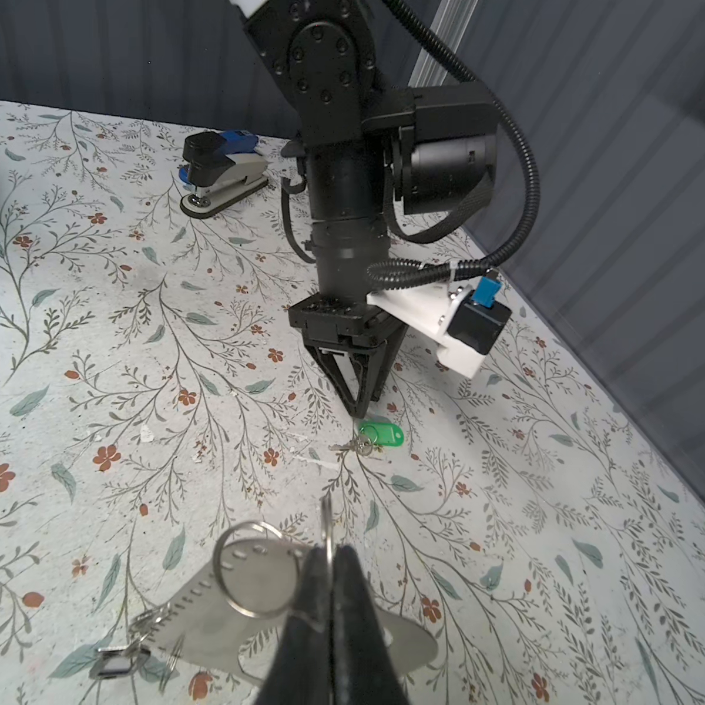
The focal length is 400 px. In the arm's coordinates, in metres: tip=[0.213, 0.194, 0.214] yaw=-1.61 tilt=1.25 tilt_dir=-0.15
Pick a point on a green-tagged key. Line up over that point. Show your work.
Green-tagged key: at (382, 432)
Spot straight below the gripper: (217, 677)
Error right in the picture: about 0.122 m
Error up in the picture: about 0.178 m
Picture right, in the arm's axes = (cos(yaw), sin(yaw)) = (cos(-1.61), sin(-1.61)) = (-0.039, -0.999)
Picture up, in the arm's axes = (-sin(yaw), cos(yaw)) = (0.999, -0.039)
Move = error right * picture right + error up * picture up = 0.122 * (-0.039, -0.999) + 0.178 * (0.999, -0.039) = (0.173, -0.129) m
Target = tip + move = (0.213, 0.194) + (0.173, -0.129) = (0.386, 0.065) m
Length of the move = sqrt(0.173^2 + (-0.129)^2) = 0.216 m
Lined up before moving (within 0.02 m)? 0.216 >= 0.02, so no
